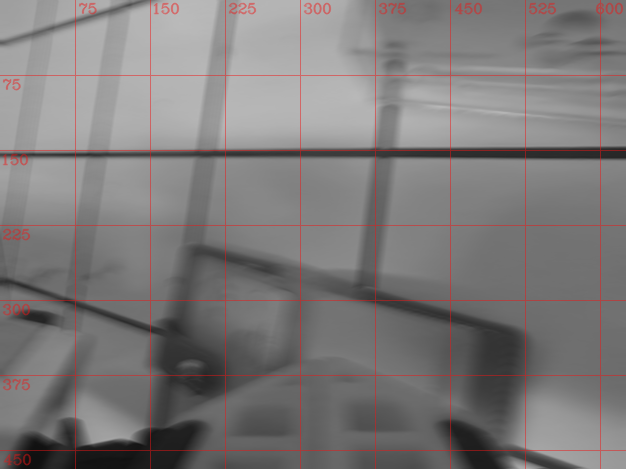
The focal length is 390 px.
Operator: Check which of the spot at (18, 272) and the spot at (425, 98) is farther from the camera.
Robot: The spot at (18, 272) is further.
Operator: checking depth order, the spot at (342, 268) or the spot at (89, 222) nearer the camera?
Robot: That's the spot at (342, 268).
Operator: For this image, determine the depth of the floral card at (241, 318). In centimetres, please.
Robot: Around 17.1 cm.
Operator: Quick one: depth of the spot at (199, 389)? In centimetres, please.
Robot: 17.2 cm.
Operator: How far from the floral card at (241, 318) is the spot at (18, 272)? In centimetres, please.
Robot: Around 22.6 cm, point to point.
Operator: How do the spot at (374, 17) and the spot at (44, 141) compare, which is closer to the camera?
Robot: Should be the spot at (374, 17).
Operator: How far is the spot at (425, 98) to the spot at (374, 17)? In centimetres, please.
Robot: My estimate is 3.5 cm.
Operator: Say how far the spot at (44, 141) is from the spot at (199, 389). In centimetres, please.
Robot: approx 23.7 cm
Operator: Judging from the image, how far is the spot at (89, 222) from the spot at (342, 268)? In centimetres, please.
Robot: They're about 18.4 cm apart.
